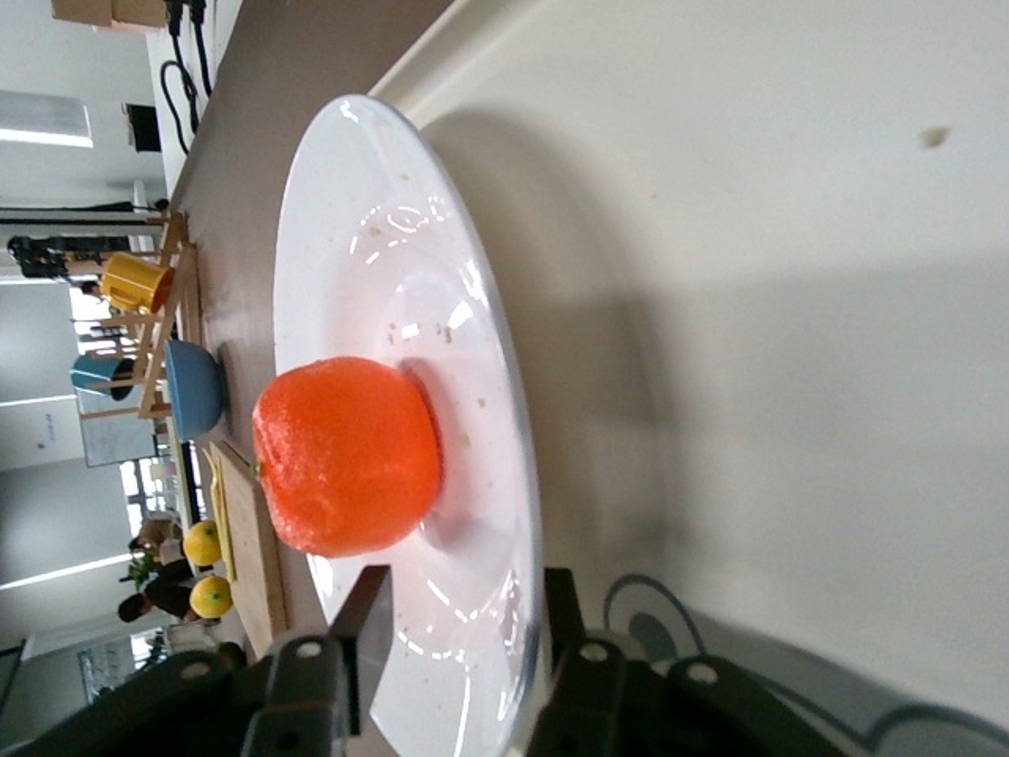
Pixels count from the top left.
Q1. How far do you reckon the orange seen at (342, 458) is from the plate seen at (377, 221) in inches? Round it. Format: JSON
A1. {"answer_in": 3}

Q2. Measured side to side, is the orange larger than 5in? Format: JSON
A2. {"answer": false}

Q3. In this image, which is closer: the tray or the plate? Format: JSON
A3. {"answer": "tray"}

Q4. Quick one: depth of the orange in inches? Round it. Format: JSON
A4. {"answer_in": 8}

